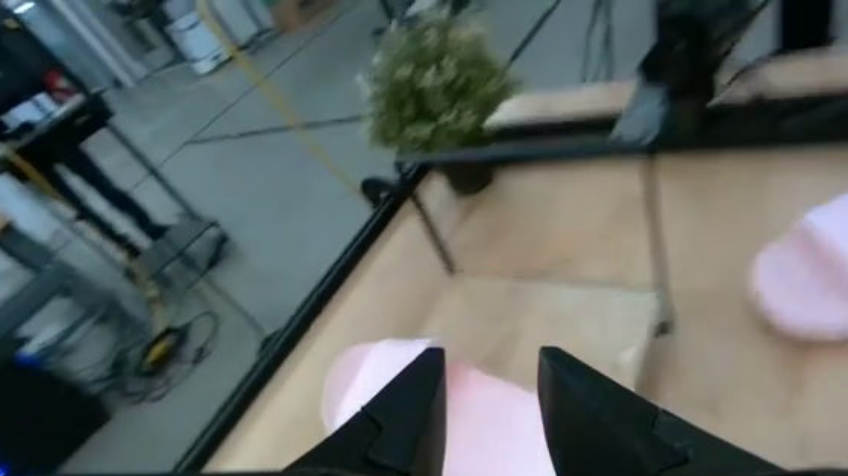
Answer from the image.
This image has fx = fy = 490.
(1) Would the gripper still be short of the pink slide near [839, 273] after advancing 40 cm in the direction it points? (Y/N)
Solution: N
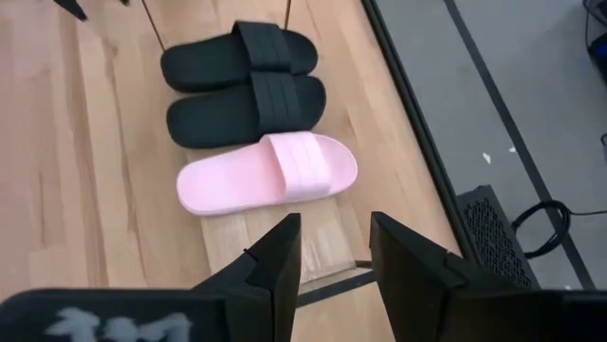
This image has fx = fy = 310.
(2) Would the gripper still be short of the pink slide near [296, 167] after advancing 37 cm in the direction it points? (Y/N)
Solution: N
